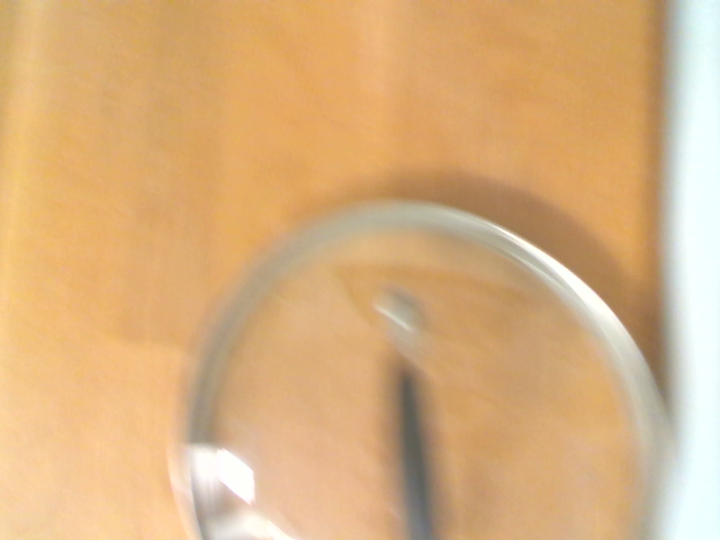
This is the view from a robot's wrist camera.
The estimated depth of the lid located at (x=473, y=381) from the camera is 265 mm.
Measured from the camera, the spot at pixel (x=424, y=261) is 269 mm away.
The picture puts the spot at pixel (x=141, y=253) at a depth of 276 mm.
A straight line from the spot at pixel (x=444, y=55) to the lid located at (x=473, y=381) would be 130 mm long.
The spot at pixel (x=397, y=203) lies at a distance from the spot at pixel (x=327, y=413) of about 88 mm.
Measured point to point, the spot at pixel (x=323, y=296) and the spot at pixel (x=424, y=261) are 43 mm apart.
Along the camera's viewing axis, the spot at pixel (x=444, y=55) is 274 mm out.
